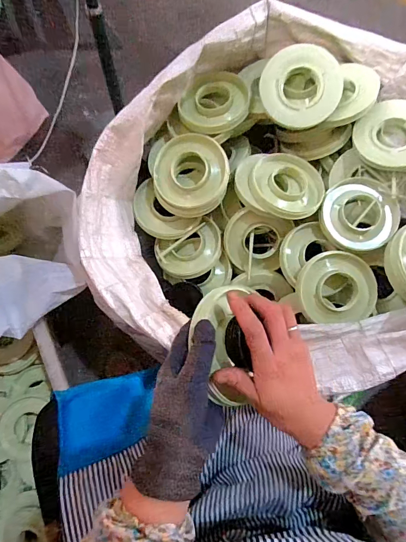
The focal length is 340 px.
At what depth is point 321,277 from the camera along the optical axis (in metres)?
0.571

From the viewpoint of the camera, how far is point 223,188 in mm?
595

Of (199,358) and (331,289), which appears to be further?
(331,289)

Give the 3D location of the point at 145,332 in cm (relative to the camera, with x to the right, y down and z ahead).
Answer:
(-8.4, 9.0, 49.5)

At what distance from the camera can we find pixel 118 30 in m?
1.617

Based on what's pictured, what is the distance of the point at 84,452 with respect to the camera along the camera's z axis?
1.387 ft

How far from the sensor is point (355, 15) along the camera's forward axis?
6.504 feet

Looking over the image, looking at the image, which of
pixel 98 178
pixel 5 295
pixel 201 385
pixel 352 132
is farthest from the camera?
pixel 5 295

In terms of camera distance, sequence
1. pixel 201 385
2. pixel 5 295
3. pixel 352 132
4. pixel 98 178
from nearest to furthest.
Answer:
1. pixel 201 385
2. pixel 98 178
3. pixel 352 132
4. pixel 5 295

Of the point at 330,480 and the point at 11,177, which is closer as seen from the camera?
the point at 330,480

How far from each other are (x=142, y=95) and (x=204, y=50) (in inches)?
5.40

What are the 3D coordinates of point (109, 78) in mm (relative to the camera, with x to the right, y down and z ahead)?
(-284, -584, 1037)

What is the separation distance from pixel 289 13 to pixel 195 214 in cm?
37.5

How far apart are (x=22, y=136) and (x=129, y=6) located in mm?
935

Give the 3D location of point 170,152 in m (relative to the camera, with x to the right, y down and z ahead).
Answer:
(-0.057, -0.206, 0.592)

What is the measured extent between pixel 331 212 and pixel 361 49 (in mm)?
298

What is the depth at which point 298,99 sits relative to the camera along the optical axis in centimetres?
58.0

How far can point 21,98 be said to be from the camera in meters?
1.137

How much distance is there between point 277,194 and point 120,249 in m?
0.292

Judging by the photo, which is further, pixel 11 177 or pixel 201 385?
pixel 11 177

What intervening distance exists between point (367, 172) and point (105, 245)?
48.9 cm

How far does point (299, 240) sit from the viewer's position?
24.53 inches

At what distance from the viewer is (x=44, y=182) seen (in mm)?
601
